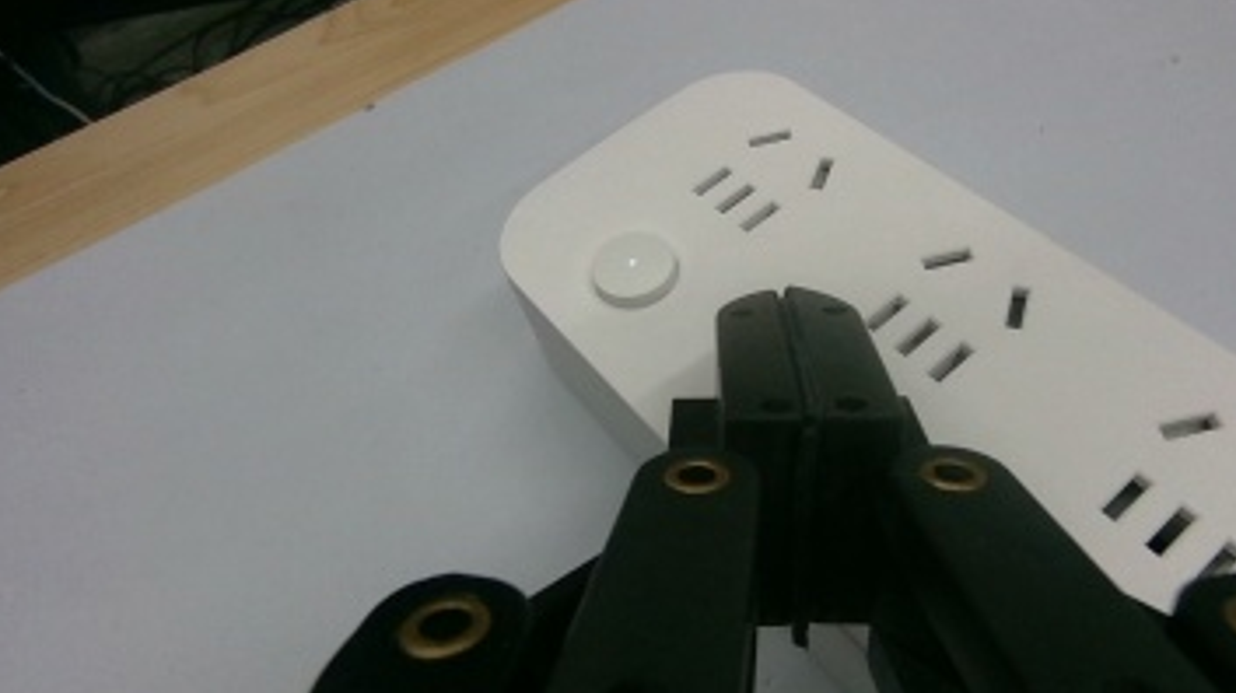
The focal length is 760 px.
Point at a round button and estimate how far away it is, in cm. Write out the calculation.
Location: (632, 260)
Endpoints: (593, 269), (677, 269)
Size in pixels = 677 - 593 = 84 px
Real size ≈ 1.4 cm
Depth = focal length · real size / size in pixels = 760 · 1.4 / 84 = 12.7 cm
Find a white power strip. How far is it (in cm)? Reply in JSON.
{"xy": [747, 194], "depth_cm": 13.6}
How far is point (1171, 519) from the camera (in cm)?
9.7
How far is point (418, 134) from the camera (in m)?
0.207
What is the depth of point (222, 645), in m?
0.139
